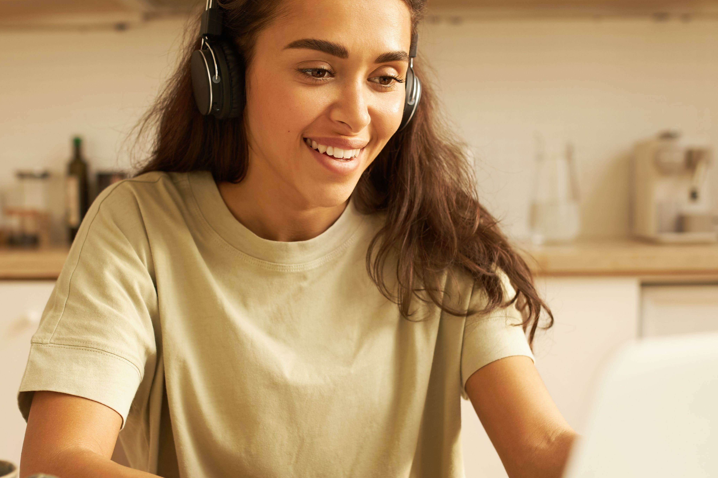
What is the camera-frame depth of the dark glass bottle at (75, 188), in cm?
269.5
